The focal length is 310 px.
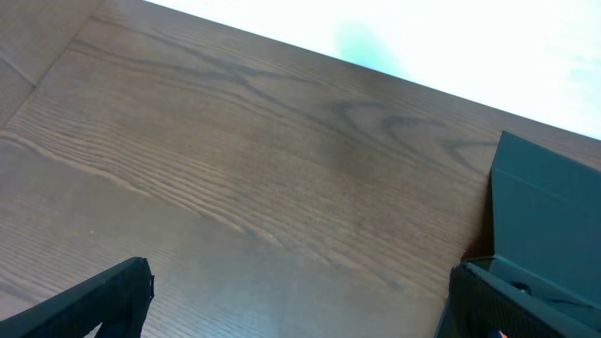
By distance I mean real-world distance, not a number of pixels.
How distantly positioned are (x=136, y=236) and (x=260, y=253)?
190 mm

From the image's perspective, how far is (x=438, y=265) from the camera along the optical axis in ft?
1.473

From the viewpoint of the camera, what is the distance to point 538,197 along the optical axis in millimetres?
472

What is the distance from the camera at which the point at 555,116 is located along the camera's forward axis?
0.511 meters

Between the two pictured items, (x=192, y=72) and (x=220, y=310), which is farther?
(x=192, y=72)

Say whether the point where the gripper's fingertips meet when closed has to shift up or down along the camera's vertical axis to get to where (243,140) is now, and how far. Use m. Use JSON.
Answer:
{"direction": "up", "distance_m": 0.082}

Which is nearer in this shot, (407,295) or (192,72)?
(407,295)

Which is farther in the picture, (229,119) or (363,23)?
(229,119)

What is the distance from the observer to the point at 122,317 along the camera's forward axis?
83mm

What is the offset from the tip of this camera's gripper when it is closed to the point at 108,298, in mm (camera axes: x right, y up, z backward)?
(-48, 2, 20)

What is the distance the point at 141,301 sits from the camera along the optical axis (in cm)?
9.0

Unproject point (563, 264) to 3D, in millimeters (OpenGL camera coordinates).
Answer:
(335, -122, -387)

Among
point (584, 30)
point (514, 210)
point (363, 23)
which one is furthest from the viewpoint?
point (363, 23)

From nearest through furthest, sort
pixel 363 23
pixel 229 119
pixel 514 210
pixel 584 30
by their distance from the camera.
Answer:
pixel 584 30, pixel 514 210, pixel 363 23, pixel 229 119

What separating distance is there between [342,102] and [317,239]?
9.50 inches

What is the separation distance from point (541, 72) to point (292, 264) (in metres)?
0.462

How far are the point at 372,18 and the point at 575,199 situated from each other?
0.432 m

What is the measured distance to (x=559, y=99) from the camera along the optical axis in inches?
18.68

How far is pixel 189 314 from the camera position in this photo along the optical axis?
423 millimetres

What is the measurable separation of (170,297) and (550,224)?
0.555m

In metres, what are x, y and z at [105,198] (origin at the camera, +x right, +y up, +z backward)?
(-0.310, -0.046, -0.476)

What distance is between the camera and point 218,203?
476 millimetres

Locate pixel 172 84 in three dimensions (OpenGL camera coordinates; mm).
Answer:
(-234, 154, -546)

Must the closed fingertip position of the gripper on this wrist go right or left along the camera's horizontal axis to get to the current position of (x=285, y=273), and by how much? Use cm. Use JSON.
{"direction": "left", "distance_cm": 2.4}

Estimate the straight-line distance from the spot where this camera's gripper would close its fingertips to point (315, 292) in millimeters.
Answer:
369

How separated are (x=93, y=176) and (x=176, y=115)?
163 millimetres

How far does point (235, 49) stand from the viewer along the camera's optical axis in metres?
0.573
